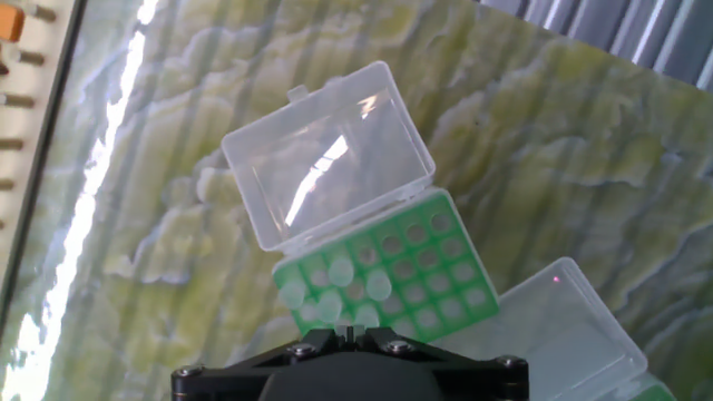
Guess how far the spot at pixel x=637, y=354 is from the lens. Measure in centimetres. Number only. 33.8
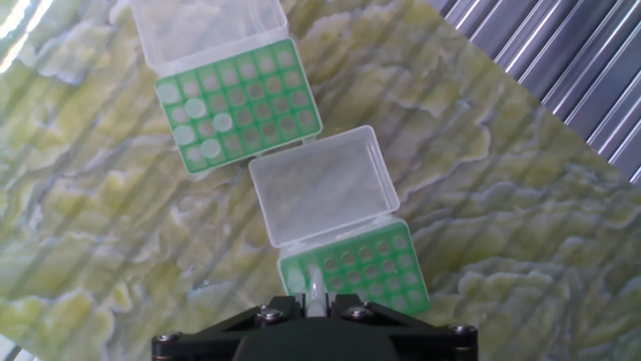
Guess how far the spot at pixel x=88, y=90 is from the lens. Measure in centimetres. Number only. 50.0
